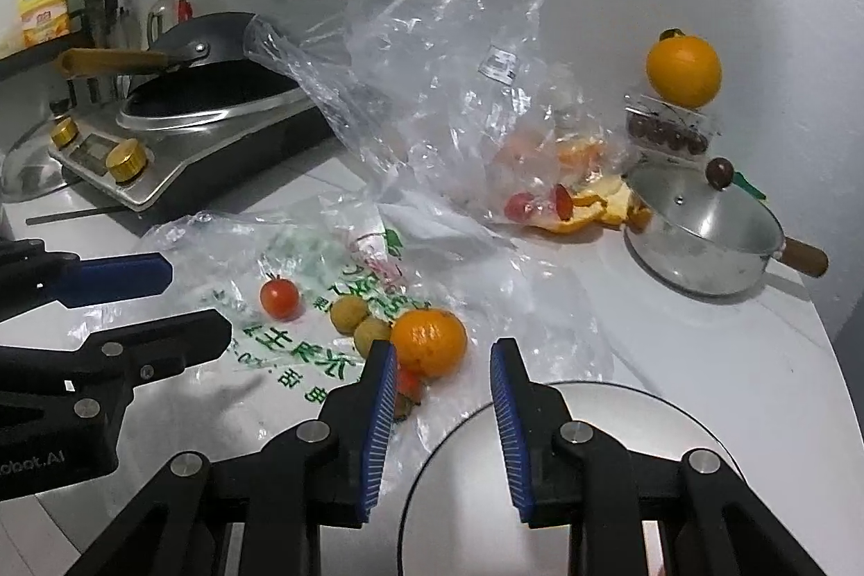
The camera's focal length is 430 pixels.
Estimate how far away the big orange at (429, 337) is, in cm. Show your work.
Real span ~ 3.9 cm
Edge pixels: (429, 309), (429, 377)
Span in pixels = 377 - 309 = 68 px
Depth = focal length * real span / span in pixels = 430 * 3.9 / 68 = 24.7 cm
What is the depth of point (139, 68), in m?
0.350
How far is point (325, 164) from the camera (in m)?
0.496
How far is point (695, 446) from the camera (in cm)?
18.2
